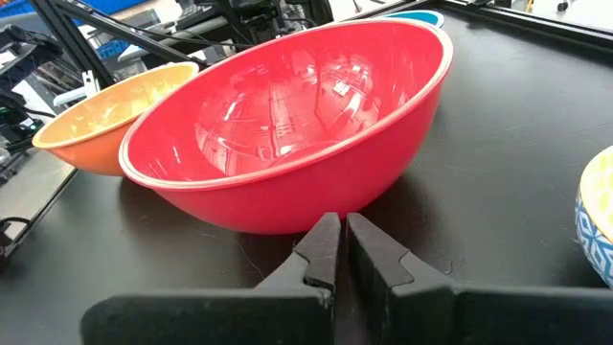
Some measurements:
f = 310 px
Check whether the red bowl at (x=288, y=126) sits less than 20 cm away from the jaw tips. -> No.
